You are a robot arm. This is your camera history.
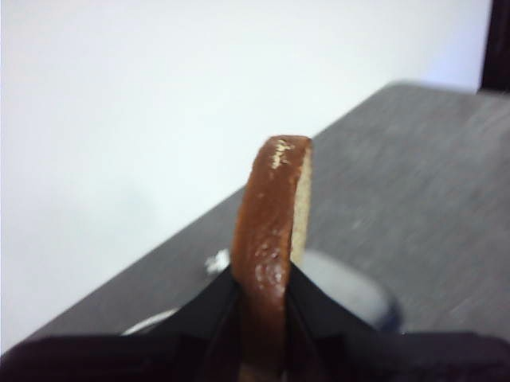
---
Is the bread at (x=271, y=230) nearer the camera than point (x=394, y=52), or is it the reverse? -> bread at (x=271, y=230)
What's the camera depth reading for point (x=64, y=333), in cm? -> 61.1
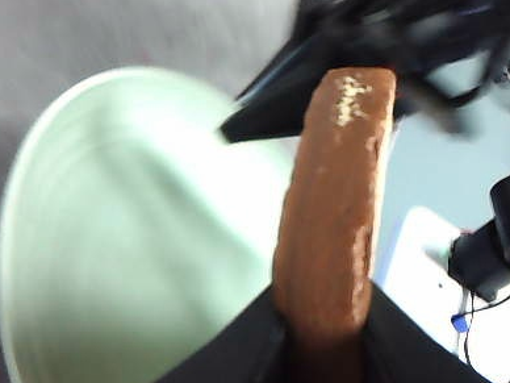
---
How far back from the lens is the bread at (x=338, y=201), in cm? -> 9.9
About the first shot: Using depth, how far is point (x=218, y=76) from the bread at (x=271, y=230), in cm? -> 63.8
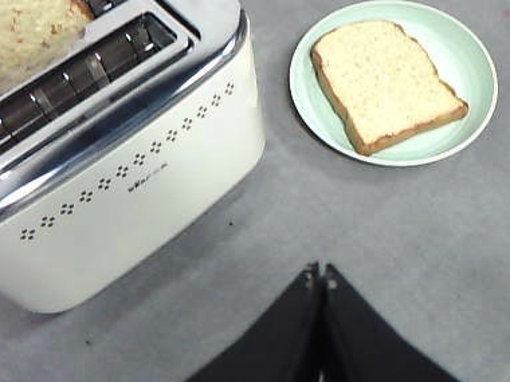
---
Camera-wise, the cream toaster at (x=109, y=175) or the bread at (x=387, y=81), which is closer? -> cream toaster
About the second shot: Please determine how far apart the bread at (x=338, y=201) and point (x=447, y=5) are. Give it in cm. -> 21.1
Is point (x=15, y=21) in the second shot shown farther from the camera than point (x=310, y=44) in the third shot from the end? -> No.
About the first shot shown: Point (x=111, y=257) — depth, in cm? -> 67.2
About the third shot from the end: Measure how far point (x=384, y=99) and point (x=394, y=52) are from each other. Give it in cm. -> 16.1
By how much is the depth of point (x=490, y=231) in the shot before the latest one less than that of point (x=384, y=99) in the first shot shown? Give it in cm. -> 48.0
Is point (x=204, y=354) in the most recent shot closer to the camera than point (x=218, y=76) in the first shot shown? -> Yes.
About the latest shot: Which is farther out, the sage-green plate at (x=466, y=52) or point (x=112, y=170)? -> sage-green plate at (x=466, y=52)
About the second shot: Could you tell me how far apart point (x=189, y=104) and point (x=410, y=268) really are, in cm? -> 34.5
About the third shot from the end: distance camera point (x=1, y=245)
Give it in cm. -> 53.8
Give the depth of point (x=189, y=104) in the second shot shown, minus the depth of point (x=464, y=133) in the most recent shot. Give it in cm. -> -25.4
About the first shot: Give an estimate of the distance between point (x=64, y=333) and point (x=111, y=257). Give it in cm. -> 14.2
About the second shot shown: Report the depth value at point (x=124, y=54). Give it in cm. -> 56.6
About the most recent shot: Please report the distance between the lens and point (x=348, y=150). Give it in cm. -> 56.2
